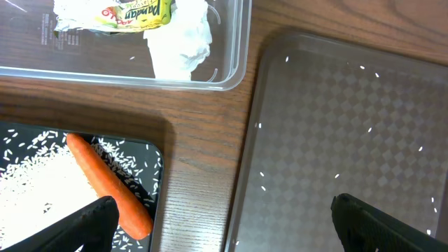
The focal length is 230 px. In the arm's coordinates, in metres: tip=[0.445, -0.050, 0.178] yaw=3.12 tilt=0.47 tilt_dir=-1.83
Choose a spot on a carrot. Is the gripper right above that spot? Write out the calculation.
Carrot: pixel (134, 221)
Where the gripper would land: (207, 153)
Error right in the picture ~ -0.079 m
Error up in the picture ~ -0.071 m
Picture right, in the arm's axes = (cos(yaw), sin(yaw)) = (cos(3.12), sin(3.12)) = (-1.000, 0.022)
Picture up, in the arm's axes = (-sin(yaw), cos(yaw)) = (-0.022, -1.000)
Move = error right * picture right + error up * picture up = -0.079 * (-1.000, 0.022) + (-0.071) * (-0.022, -1.000) = (0.081, 0.069) m
Goal = tip + move = (0.445, -0.050) + (0.081, 0.069) = (0.526, 0.019) m
Distance to move = sqrt(0.081**2 + 0.069**2) = 0.106 m
Lined up (within 0.02 m)? 0.106 >= 0.02, so no
